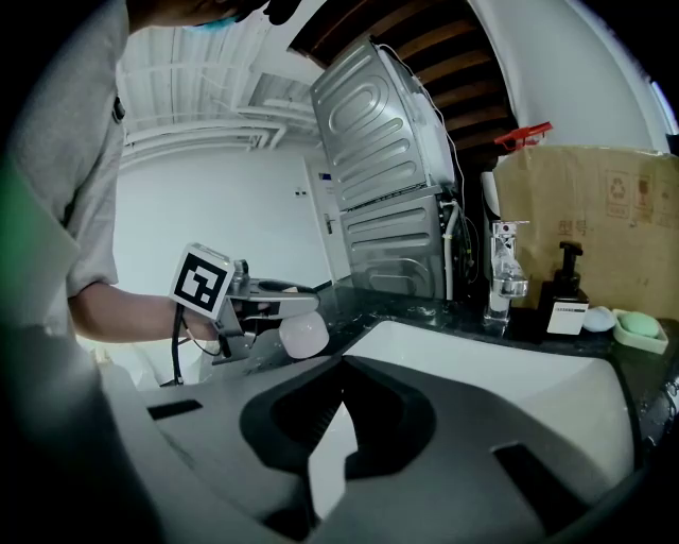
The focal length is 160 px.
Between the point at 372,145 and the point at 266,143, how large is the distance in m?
2.057

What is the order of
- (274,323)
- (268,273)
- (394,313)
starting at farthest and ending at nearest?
(268,273), (394,313), (274,323)

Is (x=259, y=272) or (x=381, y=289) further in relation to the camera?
(x=259, y=272)

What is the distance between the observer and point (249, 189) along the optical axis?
1.738 meters

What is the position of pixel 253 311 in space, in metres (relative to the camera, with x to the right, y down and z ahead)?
(-0.114, 0.047, 0.189)

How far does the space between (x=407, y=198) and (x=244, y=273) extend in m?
0.591

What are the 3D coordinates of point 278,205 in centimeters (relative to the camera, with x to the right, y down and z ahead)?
(-85.5, -95.2, 200.5)

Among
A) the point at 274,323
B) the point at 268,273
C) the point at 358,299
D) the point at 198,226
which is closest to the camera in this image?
the point at 274,323

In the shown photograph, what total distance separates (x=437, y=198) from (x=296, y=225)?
203.0 centimetres

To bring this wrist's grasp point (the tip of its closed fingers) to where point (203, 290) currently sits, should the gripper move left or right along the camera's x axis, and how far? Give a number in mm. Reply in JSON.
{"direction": "left", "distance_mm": 148}

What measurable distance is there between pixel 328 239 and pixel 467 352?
8.250ft

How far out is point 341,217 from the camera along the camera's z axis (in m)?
0.832

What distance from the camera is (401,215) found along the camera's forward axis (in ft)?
1.945

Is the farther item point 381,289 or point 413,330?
point 381,289

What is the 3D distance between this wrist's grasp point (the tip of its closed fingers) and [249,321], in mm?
155

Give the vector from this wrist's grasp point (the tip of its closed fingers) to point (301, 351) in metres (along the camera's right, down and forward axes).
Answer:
(-0.057, 0.070, 0.138)

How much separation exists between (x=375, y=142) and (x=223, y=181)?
1.925 metres

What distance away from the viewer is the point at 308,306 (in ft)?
0.733

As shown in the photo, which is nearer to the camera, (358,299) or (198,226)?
(358,299)

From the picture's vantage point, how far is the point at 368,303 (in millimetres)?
417

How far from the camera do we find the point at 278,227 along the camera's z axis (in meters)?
2.036

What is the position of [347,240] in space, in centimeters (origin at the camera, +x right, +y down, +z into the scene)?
(3.3, -18.9, 85.8)

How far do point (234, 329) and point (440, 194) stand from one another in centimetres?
66.6

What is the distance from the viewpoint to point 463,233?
2.243ft

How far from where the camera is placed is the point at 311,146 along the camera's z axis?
2228mm

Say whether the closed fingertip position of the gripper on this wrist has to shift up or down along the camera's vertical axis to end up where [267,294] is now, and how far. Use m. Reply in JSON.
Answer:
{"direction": "up", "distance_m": 0.028}

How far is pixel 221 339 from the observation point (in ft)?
0.603
